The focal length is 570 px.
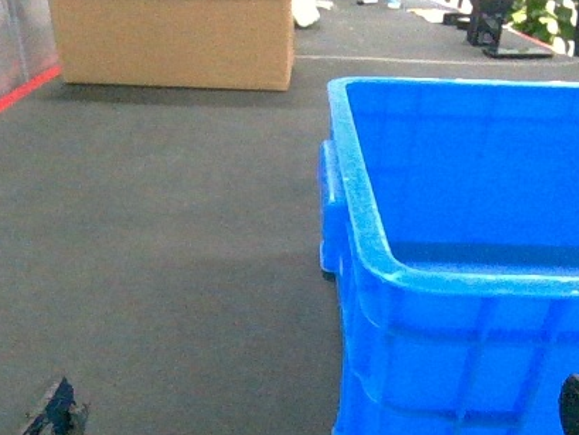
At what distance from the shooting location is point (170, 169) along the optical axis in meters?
0.783

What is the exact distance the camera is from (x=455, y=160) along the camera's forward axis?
21.40 inches

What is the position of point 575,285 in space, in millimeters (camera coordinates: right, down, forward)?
(111, 27, 223)

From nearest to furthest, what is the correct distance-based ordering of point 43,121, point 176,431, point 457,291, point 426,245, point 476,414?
point 457,291 → point 476,414 → point 176,431 → point 426,245 → point 43,121

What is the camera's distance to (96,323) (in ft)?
1.535

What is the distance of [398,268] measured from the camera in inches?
9.21

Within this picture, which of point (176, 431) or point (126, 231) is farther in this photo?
point (126, 231)

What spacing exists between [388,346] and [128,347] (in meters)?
0.264

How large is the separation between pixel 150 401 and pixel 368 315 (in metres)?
0.211

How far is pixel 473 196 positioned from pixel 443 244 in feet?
0.184

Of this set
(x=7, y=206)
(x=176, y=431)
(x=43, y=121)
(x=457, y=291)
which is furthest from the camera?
(x=43, y=121)

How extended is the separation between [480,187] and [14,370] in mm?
439

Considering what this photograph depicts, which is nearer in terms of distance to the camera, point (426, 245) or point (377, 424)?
point (377, 424)

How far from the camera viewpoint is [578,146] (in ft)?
1.766

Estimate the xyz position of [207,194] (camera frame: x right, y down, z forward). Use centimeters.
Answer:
(-10.2, -2.7, 71.3)

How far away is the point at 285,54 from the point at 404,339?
3.015ft

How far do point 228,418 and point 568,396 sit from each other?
1.027 feet

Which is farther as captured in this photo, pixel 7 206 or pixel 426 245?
pixel 7 206

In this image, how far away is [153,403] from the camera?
0.387 m

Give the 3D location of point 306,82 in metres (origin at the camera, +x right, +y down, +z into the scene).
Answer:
(0.034, -0.272, 1.194)

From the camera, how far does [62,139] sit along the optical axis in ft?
2.878

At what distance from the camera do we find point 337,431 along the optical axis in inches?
13.61

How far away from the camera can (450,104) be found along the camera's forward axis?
0.520 m
